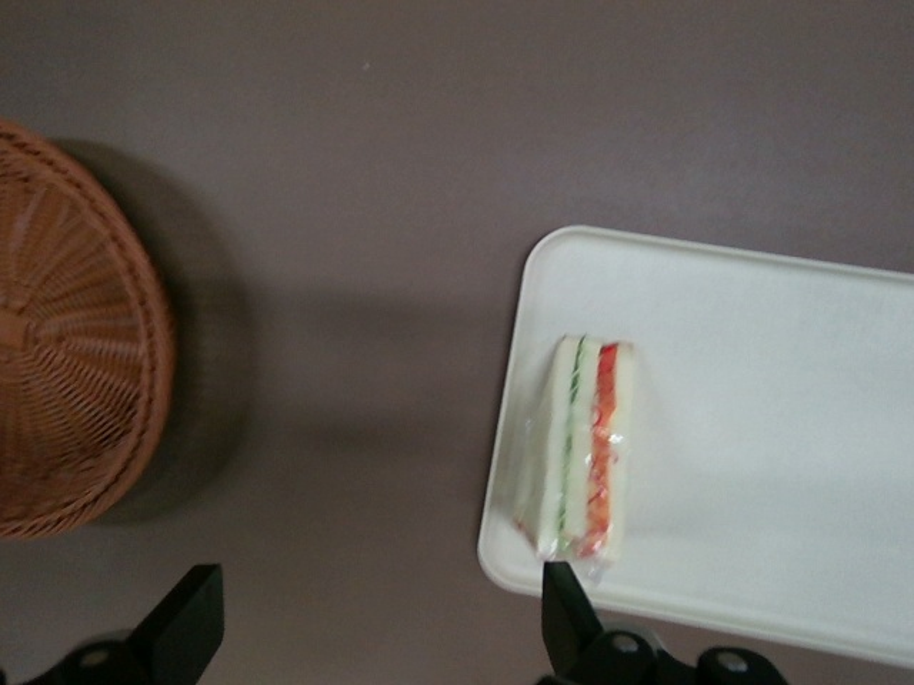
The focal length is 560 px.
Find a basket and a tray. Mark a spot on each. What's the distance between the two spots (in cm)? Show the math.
Basket: at (87, 331), depth ~ 40.4 cm
Tray: at (769, 531), depth ~ 39.4 cm
Offset in the image plane ~ 51.5 cm
Depth offset = 40.4 - 39.4 = 1.0 cm
Straight-line distance = sqrt(offset in the image plane**2 + depth offset**2) = sqrt(51.5**2 + 1.0**2) = 51.5 cm
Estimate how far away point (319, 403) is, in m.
0.41
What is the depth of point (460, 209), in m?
0.38
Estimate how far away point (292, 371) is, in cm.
41.2
